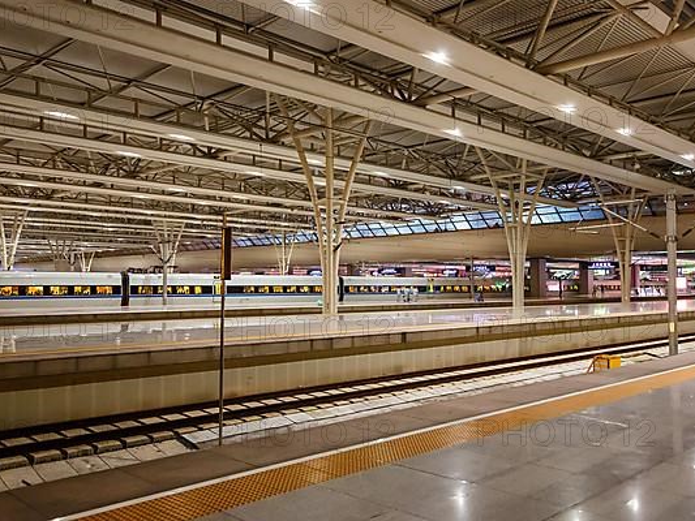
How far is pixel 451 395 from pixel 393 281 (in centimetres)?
3106

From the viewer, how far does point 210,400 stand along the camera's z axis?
1160 centimetres

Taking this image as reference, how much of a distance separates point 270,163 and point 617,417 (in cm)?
2048

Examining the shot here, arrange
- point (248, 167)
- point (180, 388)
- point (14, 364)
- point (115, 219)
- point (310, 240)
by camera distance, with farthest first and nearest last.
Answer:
point (310, 240) → point (115, 219) → point (248, 167) → point (180, 388) → point (14, 364)

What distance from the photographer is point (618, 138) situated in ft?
48.3

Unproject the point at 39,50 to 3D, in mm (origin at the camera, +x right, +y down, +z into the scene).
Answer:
(-6432, -4402, 13068)

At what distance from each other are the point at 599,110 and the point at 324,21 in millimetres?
6930

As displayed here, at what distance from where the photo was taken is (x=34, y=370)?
30.9ft

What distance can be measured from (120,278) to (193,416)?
75.6 feet

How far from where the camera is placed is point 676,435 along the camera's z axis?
6675 mm

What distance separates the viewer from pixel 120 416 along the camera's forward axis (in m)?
10.1

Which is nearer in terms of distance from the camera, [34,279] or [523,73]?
[523,73]

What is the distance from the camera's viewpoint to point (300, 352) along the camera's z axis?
13245 mm

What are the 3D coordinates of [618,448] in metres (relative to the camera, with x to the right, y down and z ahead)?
(2.65, 1.84, 6.15)

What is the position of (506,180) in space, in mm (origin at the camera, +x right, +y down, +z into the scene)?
(7838, -3952, 30932)

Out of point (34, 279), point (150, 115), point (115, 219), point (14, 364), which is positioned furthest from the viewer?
point (115, 219)

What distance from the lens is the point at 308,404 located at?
11.6 metres

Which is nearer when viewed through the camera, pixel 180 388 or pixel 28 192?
pixel 180 388

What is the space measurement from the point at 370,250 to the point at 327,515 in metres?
47.8

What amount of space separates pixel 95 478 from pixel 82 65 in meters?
11.3

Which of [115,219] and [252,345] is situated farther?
[115,219]

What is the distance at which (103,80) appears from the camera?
49.3ft

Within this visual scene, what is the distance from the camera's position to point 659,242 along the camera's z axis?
3948 cm
